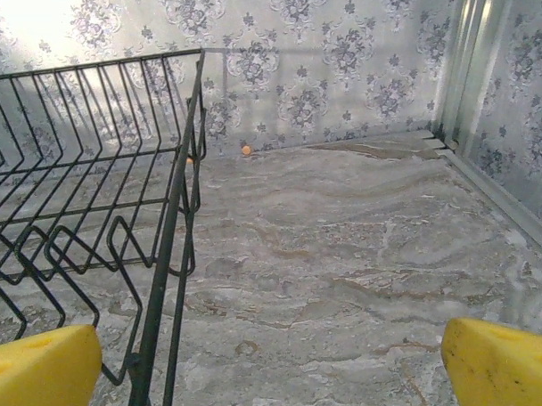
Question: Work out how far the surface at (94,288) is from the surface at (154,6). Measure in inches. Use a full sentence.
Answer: Measured in 3D, the distance from the surface at (94,288) to the surface at (154,6) is 11.6 in.

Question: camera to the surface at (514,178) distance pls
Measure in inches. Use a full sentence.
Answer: As far as I can tell, the surface at (514,178) is 15.6 in from the camera.

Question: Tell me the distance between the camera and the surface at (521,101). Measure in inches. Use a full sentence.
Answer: The surface at (521,101) lies at roughly 14.7 in from the camera.

